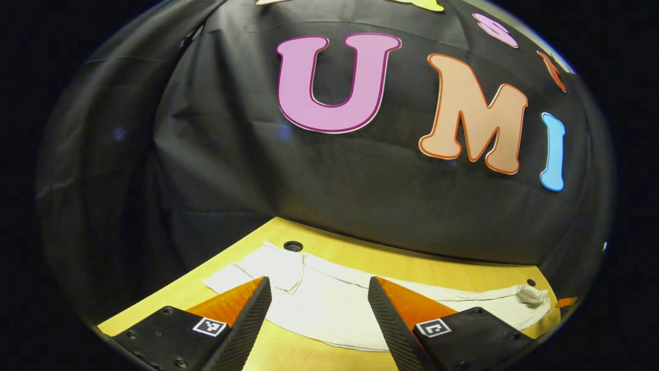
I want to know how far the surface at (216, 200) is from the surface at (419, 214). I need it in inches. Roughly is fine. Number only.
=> 24
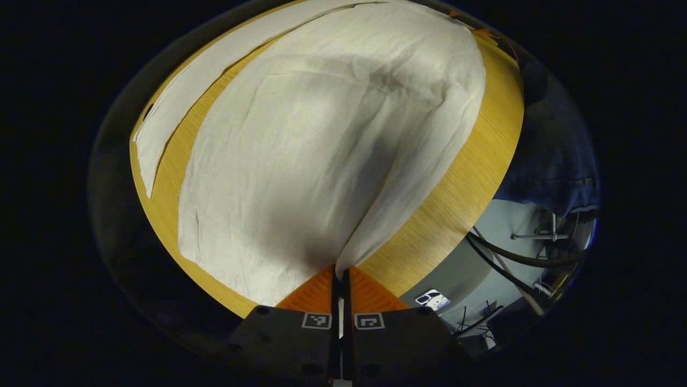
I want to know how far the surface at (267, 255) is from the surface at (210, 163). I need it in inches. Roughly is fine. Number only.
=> 5
